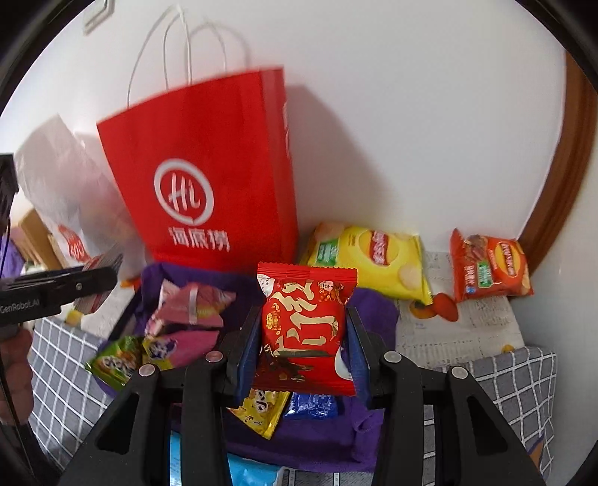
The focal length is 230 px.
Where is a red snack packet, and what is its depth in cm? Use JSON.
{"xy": [304, 324], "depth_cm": 10.0}
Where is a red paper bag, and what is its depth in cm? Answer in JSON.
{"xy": [200, 159], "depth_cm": 19.2}
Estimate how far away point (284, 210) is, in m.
0.258
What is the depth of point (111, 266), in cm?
13.2
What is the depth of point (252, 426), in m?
0.169
